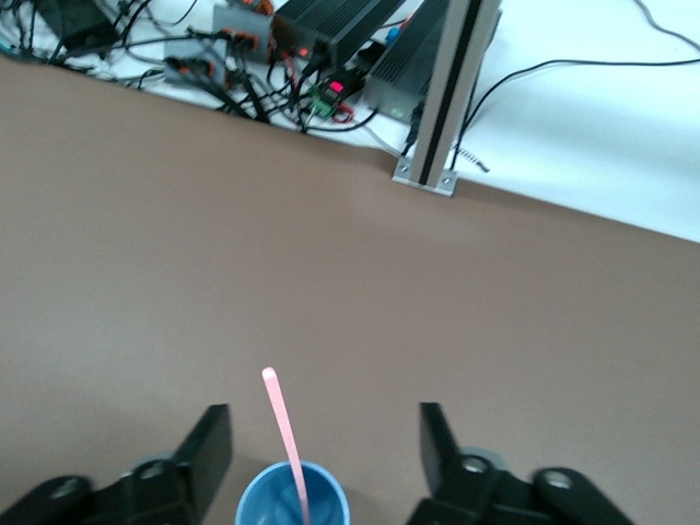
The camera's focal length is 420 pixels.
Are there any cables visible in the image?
Yes, there are.
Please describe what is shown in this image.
Two black gripper fingers flank a blue cup holding a pink stick-like object on a brownish surface, with a metal post, electronic boxes and tangled cables on a white surface beyond.
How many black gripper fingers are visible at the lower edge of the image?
Two gripper fingers.
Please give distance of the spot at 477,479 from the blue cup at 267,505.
11.2 inches
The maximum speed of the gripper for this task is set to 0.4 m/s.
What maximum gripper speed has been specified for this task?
0.4 m/s.
